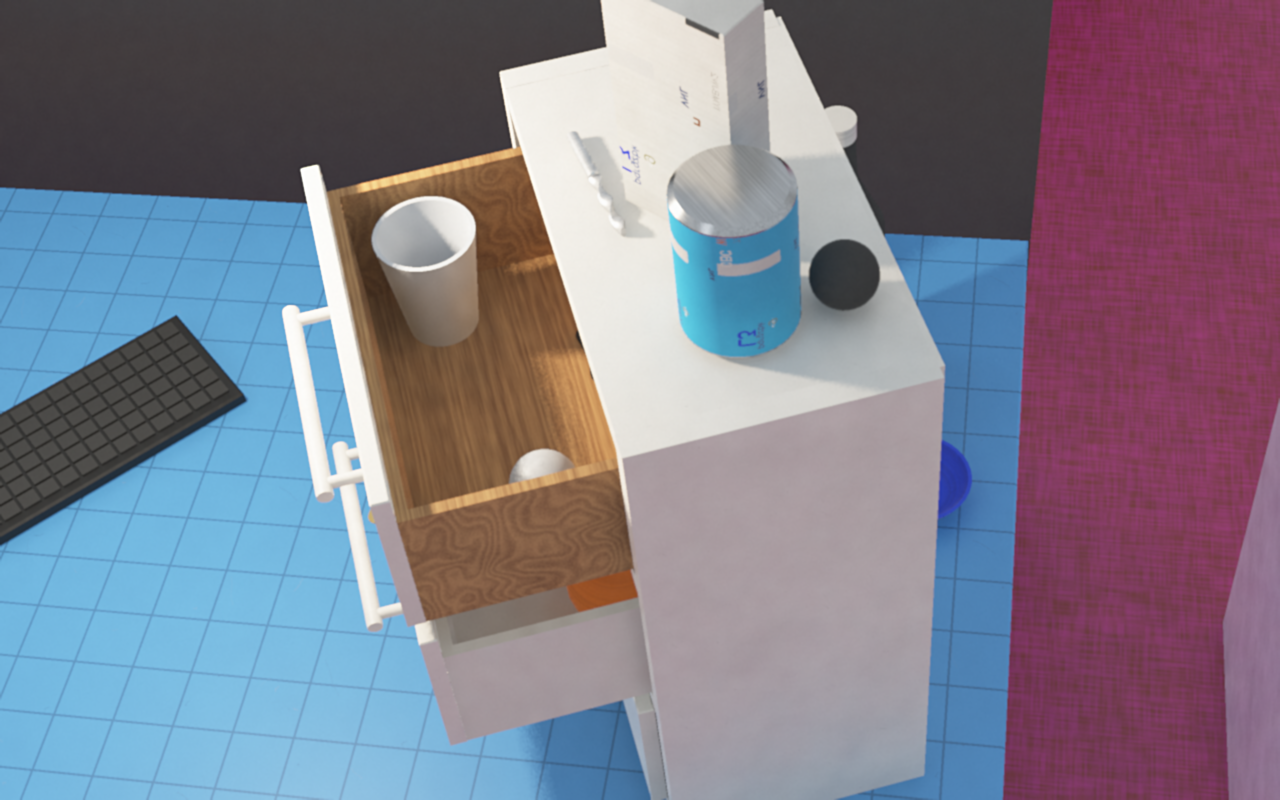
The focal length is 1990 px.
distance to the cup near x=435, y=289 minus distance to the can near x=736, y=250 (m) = 0.24
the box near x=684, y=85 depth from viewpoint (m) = 1.15
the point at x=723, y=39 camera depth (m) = 1.10
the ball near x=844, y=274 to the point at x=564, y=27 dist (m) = 0.95
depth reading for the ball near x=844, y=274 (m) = 1.17
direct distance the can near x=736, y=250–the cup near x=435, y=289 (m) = 0.31
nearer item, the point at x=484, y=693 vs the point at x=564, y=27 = point at x=484, y=693
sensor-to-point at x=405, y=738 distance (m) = 1.57
